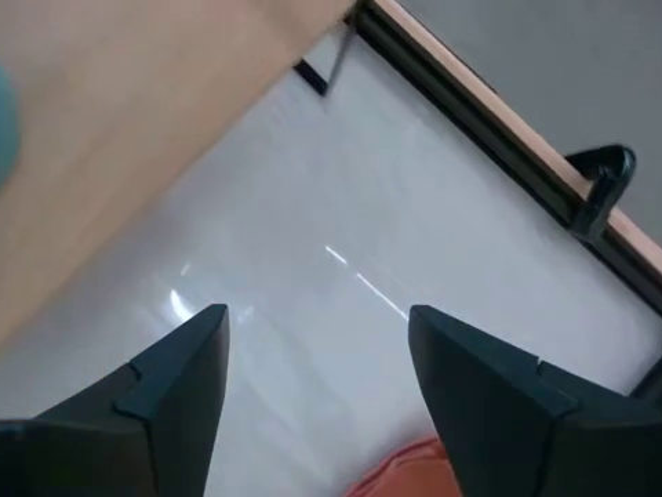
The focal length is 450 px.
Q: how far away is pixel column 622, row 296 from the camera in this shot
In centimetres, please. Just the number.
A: 40.0
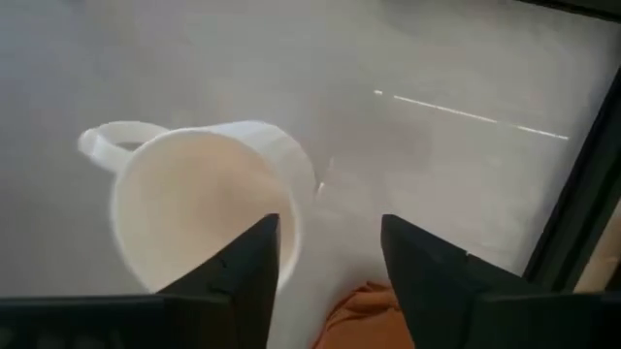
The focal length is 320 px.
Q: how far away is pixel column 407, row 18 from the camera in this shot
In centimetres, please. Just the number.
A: 19.3
